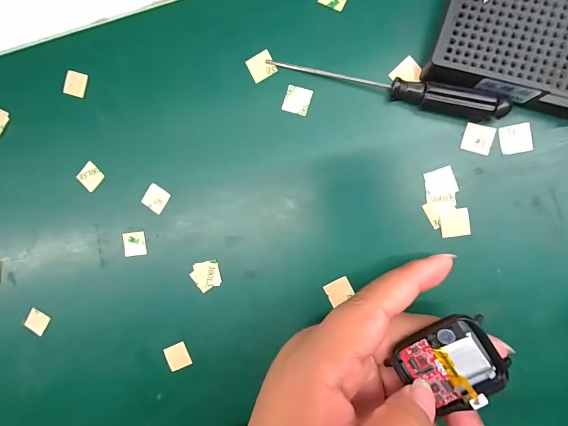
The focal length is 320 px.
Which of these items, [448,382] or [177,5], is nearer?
[448,382]

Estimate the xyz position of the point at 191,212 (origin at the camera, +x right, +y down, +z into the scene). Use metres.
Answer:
(-0.059, 0.000, 0.208)

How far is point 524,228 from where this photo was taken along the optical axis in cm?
17.8

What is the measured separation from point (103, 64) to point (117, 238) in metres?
0.12

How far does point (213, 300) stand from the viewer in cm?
20.6

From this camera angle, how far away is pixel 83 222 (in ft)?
0.72

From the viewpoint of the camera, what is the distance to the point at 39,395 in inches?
9.31

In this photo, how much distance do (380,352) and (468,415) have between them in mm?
46

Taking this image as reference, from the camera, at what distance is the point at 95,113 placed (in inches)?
8.67

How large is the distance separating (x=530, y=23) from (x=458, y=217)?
102 millimetres

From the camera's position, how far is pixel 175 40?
0.21 metres

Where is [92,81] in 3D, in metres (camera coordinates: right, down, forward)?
(-0.129, -0.088, 0.218)

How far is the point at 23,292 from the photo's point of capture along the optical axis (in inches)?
8.93

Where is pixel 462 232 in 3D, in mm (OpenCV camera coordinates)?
(100, 11, 182)

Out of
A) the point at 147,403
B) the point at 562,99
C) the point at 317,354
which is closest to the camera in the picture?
the point at 317,354

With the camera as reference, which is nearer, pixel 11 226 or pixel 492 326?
pixel 492 326

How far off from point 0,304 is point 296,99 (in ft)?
0.83

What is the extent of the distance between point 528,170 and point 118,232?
0.25 metres

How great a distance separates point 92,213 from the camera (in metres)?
0.22

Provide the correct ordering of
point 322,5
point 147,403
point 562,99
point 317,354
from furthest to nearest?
point 147,403, point 322,5, point 562,99, point 317,354

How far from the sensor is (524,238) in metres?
0.18

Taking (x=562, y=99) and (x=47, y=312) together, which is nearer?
(x=562, y=99)

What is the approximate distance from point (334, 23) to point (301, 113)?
5.5cm
